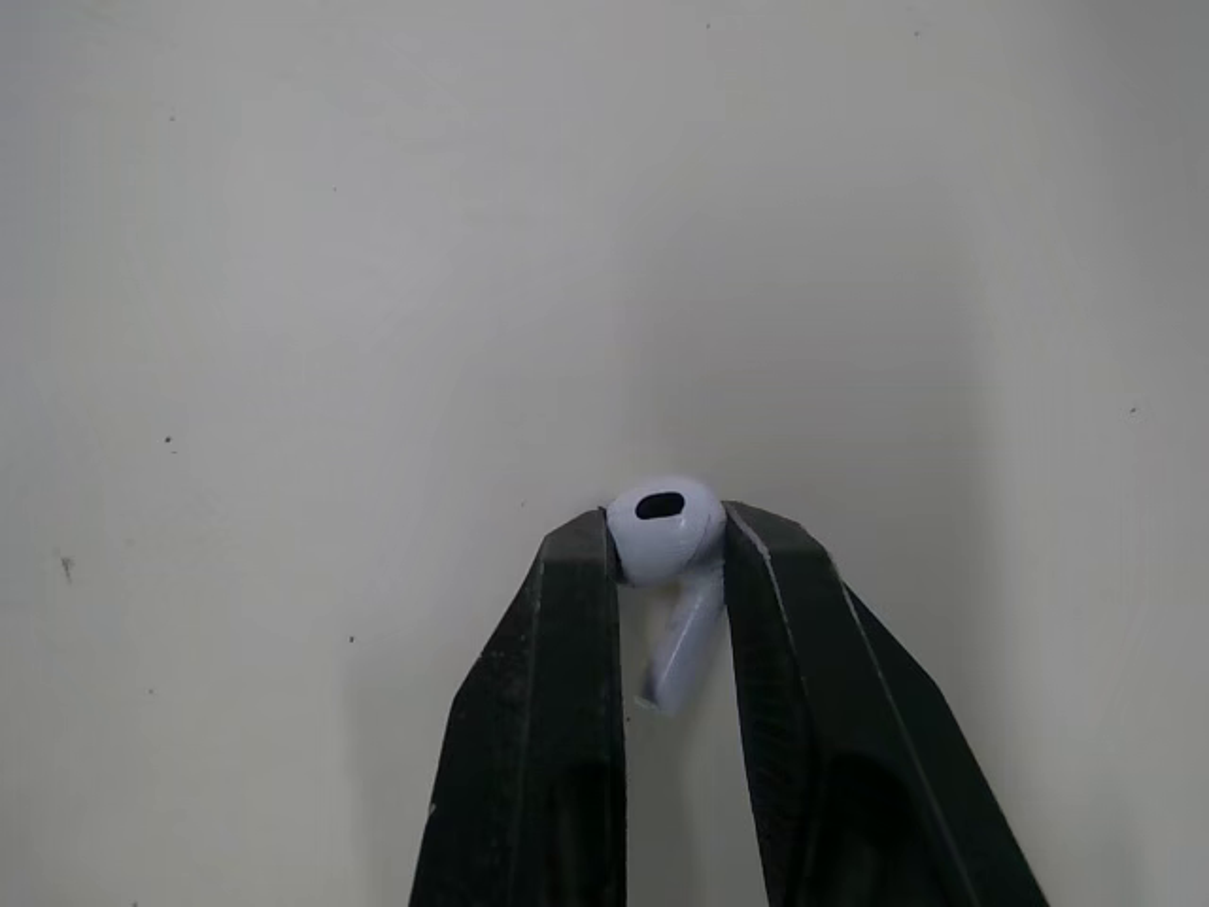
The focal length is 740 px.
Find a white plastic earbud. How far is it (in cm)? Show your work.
Position in the image: (669, 520)
Opposite edges: (658, 481), (697, 677)
Apparent size = sqrt((697 - 658)**2 + (677 - 481)**2) = 200 px
Real size ~ 2.6 cm
Depth = focal length * real size / apparent size = 740 * 2.6 / 200 = 9.6 cm
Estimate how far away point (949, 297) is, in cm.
10.9
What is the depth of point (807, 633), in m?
0.070
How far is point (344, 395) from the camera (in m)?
0.104
